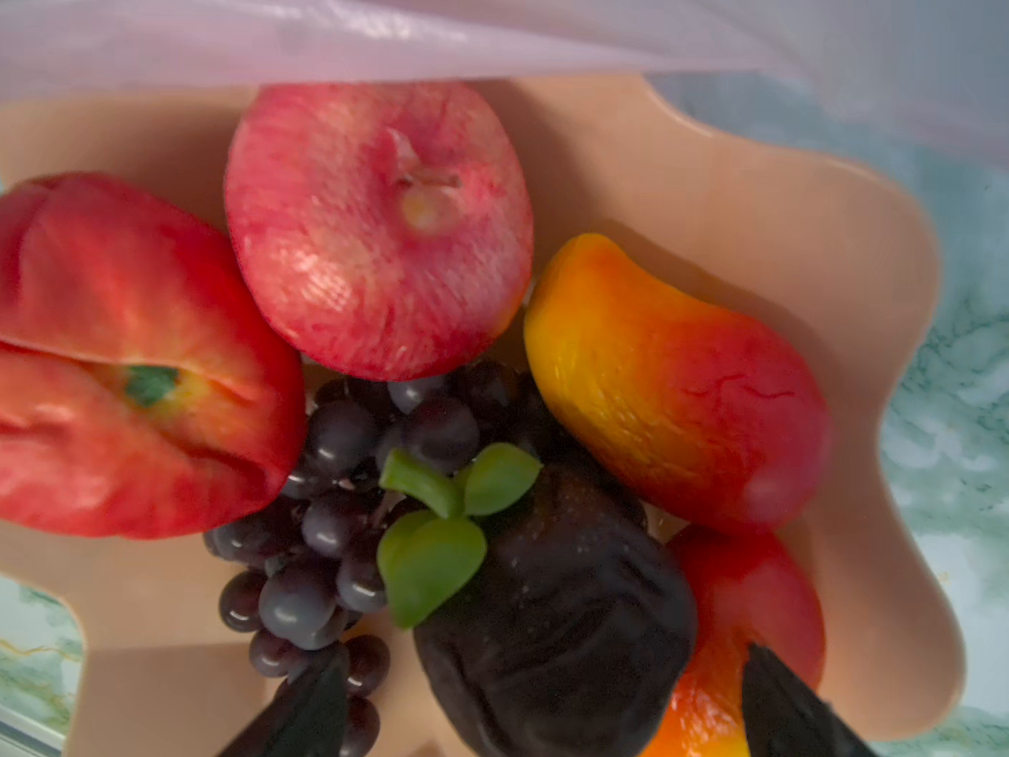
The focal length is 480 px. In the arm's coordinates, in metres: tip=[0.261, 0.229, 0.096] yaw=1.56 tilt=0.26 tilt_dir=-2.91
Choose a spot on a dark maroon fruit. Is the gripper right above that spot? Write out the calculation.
Dark maroon fruit: pixel (560, 655)
Spot straight below the gripper: (536, 675)
Offset right in the picture ≈ 0.005 m
Offset up in the picture ≈ 0.010 m
Picture right, in the arm's axes = (cos(yaw), sin(yaw)) = (cos(1.56), sin(1.56)) = (0.011, 1.000)
Picture up, in the arm's axes = (-sin(yaw), cos(yaw)) = (-1.000, 0.011)
Move = offset right × picture right + offset up × picture up = 0.005 × (0.011, 1.000) + 0.010 × (-1.000, 0.011) = (-0.010, 0.005) m
New position = tip + move = (0.261, 0.229) + (-0.010, 0.005) = (0.251, 0.234) m
Length of the move = √((-0.010)² + 0.005²) = 0.011 m
Lined up (within 0.02 m)? 0.011 < 0.02, so yes
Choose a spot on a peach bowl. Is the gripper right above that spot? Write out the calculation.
Peach bowl: pixel (783, 211)
Spot straight below the gripper: (536, 675)
Offset right in the picture ≈ 0.050 m
Offset up in the picture ≈ 0.085 m
Picture right, in the arm's axes = (cos(yaw), sin(yaw)) = (cos(1.56), sin(1.56)) = (0.011, 1.000)
Picture up, in the arm's axes = (-sin(yaw), cos(yaw)) = (-1.000, 0.011)
Move = offset right × picture right + offset up × picture up = 0.050 × (0.011, 1.000) + 0.085 × (-1.000, 0.011) = (-0.084, 0.051) m
New position = tip + move = (0.261, 0.229) + (-0.084, 0.051) = (0.177, 0.280) m
Length of the move = √((-0.084)² + 0.051²) = 0.098 m
Lined up (within 0.02 m)? 0.098 ≥ 0.02, so no
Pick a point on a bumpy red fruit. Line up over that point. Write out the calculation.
Bumpy red fruit: pixel (92, 359)
Spot straight below the gripper: (536, 675)
Offset right in the picture ≈ -0.076 m
Offset up in the picture ≈ 0.059 m
Picture right, in the arm's axes = (cos(yaw), sin(yaw)) = (cos(1.56), sin(1.56)) = (0.011, 1.000)
Picture up, in the arm's axes = (-sin(yaw), cos(yaw)) = (-1.000, 0.011)
Move = offset right × picture right + offset up × picture up = -0.076 × (0.011, 1.000) + 0.059 × (-1.000, 0.011) = (-0.060, -0.075) m
New position = tip + move = (0.261, 0.229) + (-0.060, -0.075) = (0.201, 0.154) m
Length of the move = √((-0.060)² + (-0.075)²) = 0.096 m
Lined up before moving (within 0.02 m)? 0.096 ≥ 0.02, so no
